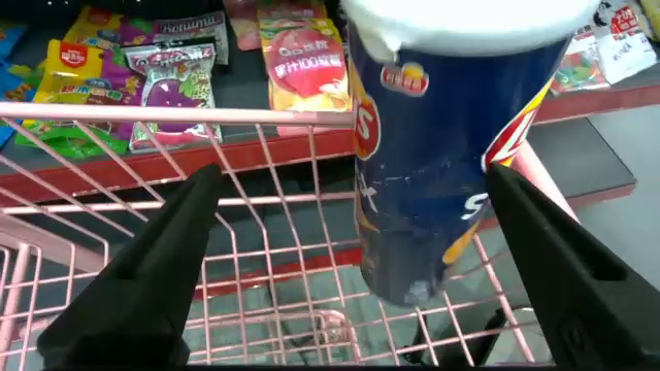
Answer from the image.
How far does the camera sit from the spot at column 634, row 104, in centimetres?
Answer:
Its depth is about 58.9 centimetres.
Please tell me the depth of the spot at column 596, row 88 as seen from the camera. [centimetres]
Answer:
52.7 centimetres from the camera.
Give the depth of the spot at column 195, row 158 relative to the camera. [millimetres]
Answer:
389 millimetres, roughly.
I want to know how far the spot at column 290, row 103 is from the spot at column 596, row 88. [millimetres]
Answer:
roughly 491 millimetres
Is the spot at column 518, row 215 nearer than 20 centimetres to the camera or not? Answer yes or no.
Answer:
yes
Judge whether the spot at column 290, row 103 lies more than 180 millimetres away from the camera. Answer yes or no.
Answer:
yes
